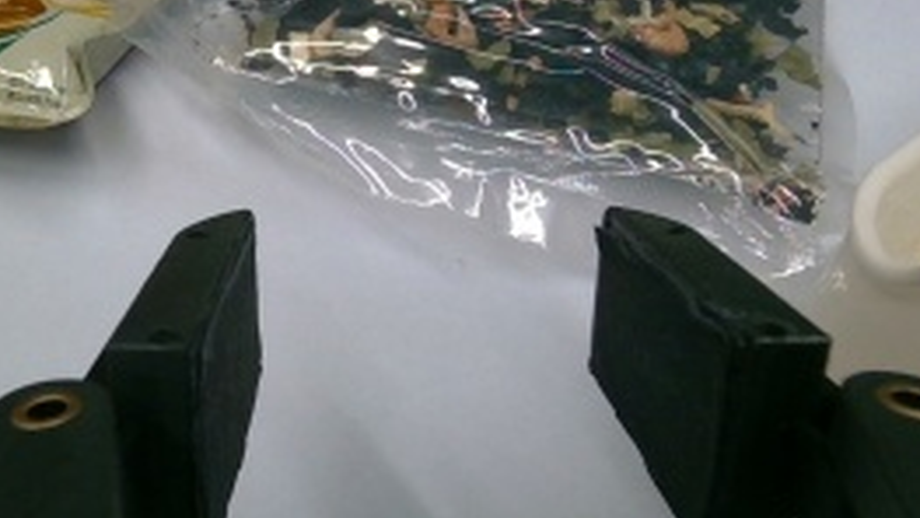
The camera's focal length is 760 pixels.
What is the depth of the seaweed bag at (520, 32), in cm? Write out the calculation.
Real size ≈ 18.4 cm
Edges: (141, 26), (816, 37)
Size in pixels = √((816 − 141)² + (37 − 26)²) = 675 px
Depth = focal length × real size / size in pixels = 760 × 18.4 / 675 = 20.7 cm
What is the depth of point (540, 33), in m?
0.19
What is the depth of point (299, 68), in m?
0.20
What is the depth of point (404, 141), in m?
0.18
